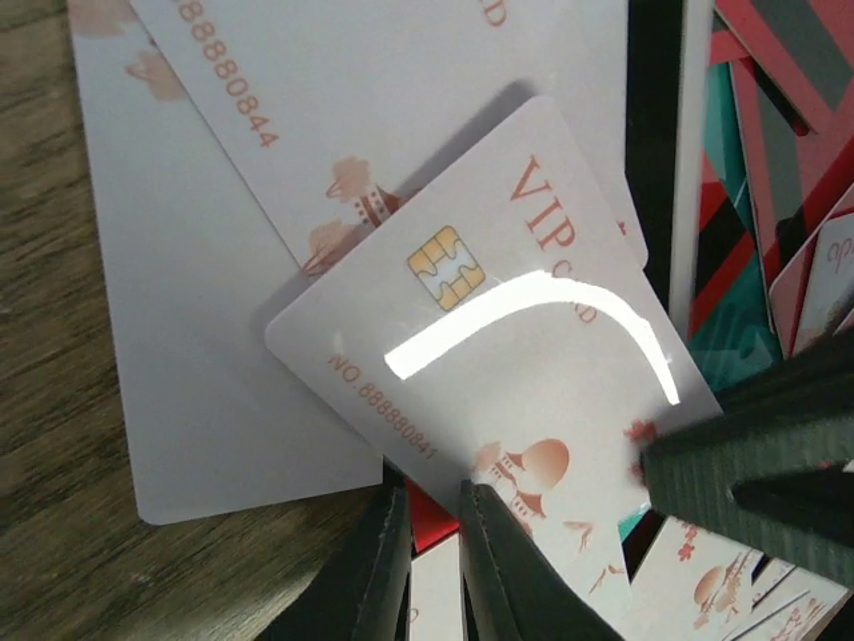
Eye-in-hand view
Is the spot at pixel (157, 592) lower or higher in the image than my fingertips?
lower
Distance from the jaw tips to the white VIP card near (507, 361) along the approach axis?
approximately 0.7 centimeters
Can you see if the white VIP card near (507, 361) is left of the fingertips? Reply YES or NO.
NO
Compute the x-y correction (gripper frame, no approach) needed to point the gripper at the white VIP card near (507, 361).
right by 1.2 centimeters, then up by 2.8 centimeters
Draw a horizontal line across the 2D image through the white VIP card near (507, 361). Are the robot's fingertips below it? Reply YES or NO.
YES
